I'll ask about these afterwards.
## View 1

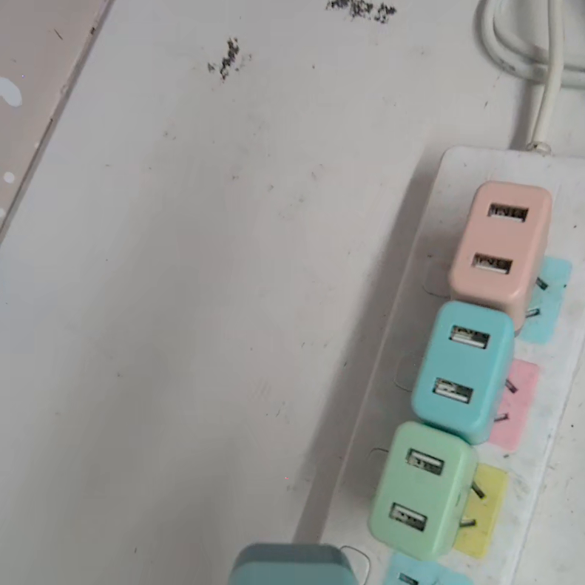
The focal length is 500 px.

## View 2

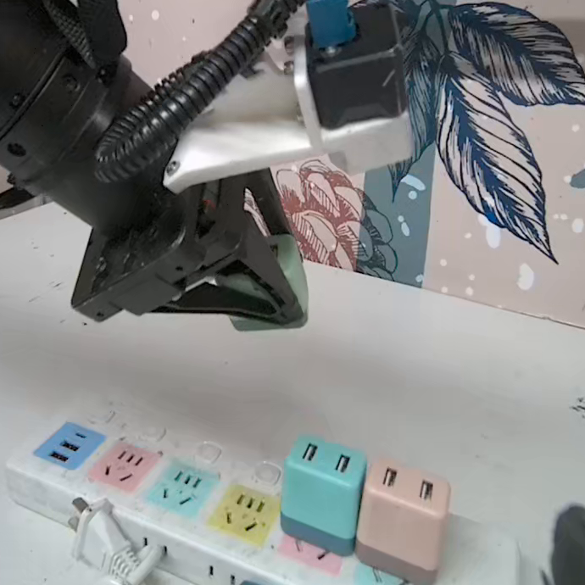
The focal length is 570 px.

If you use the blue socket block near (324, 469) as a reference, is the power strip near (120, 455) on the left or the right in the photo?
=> left
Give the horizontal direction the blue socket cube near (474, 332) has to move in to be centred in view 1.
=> left
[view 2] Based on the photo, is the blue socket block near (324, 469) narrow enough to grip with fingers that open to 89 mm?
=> yep
